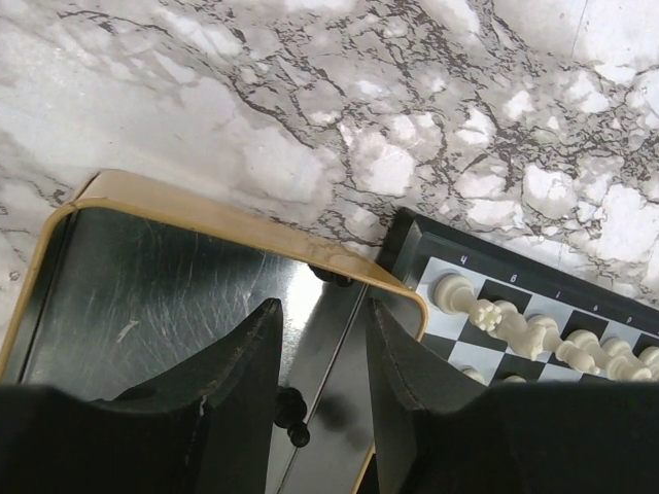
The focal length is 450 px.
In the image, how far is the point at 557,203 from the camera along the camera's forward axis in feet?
0.72

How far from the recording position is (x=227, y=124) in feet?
0.52

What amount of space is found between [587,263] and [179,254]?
0.21 metres

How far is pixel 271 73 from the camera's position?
15.9cm

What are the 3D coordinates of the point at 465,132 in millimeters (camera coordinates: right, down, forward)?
(59, -50, 191)

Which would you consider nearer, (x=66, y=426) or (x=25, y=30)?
(x=66, y=426)

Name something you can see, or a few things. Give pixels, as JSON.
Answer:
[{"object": "gold tray", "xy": [203, 211]}]

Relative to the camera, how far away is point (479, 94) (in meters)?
0.19

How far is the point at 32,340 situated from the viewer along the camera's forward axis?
152 mm

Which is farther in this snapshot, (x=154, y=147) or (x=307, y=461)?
(x=307, y=461)

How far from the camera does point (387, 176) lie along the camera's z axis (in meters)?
0.18

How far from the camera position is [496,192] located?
20.6cm

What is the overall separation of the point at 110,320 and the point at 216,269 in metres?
0.04

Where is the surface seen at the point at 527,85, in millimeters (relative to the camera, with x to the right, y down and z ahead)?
(88, -72, 195)

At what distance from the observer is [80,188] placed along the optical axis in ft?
0.49

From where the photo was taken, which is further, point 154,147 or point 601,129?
point 601,129

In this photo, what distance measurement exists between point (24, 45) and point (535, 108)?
0.642ft

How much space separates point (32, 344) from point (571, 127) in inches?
9.54
